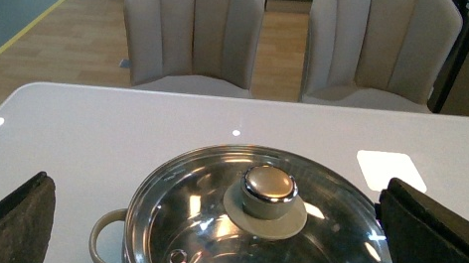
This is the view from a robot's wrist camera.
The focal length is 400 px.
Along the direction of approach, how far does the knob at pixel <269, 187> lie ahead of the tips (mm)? 168 mm.
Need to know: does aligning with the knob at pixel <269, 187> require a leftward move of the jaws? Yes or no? No.
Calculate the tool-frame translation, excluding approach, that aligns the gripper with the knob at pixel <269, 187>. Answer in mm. Right by 65 mm and down by 150 mm.
